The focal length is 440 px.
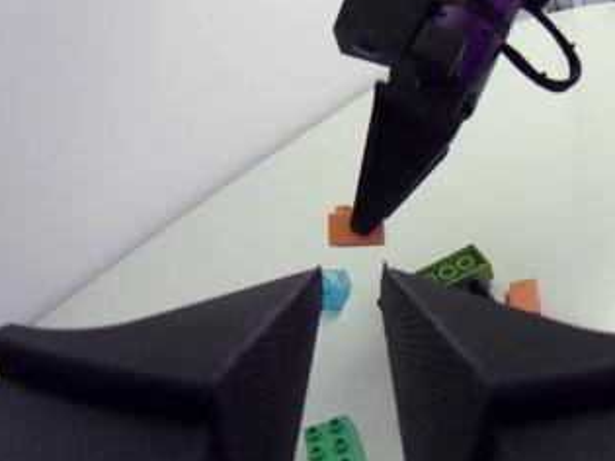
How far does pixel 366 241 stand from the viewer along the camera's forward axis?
0.806ft

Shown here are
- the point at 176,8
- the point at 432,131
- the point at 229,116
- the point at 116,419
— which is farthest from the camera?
the point at 229,116

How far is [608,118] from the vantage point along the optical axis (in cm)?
41.8

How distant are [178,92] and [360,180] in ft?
1.737

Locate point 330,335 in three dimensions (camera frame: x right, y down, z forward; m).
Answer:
(0.018, 0.088, 0.365)

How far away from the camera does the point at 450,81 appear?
20.7 centimetres

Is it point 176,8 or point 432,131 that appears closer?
point 432,131

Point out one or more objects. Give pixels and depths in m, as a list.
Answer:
- blue brick (336,288): 0.384 m

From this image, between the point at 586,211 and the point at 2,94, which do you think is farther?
the point at 2,94

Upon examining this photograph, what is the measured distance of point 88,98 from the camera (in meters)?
0.597

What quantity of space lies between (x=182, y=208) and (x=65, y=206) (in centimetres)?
20.0

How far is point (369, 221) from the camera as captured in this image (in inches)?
9.44

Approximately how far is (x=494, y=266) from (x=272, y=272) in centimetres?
23.3

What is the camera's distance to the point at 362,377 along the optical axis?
315 millimetres

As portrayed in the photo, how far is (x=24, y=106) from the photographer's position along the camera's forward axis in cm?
54.4

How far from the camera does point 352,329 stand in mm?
361

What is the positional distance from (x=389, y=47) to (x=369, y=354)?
22.1 cm

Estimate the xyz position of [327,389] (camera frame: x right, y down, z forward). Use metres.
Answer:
(0.013, 0.120, 0.320)
